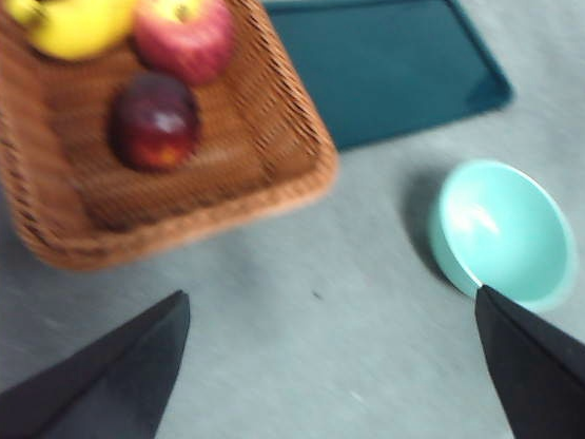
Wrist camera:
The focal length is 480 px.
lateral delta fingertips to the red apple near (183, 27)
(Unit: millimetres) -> left: 104 millimetres
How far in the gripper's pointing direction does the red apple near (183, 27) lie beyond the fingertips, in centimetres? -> 24.1 centimetres
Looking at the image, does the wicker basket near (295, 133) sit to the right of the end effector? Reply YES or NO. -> NO
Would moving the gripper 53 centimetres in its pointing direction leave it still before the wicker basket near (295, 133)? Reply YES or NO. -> NO
